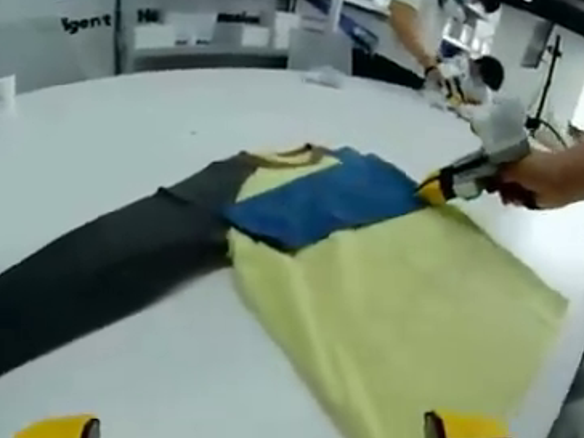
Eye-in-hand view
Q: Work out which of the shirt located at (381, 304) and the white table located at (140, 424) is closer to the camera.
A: The white table
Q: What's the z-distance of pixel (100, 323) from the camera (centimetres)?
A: About 20.5 cm
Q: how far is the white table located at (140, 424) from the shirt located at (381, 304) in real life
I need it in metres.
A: About 0.206 m
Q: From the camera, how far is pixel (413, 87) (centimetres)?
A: About 158.4 cm
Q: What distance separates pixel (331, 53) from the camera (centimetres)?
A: About 220.7 cm
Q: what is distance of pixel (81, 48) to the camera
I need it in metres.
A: About 1.911 m
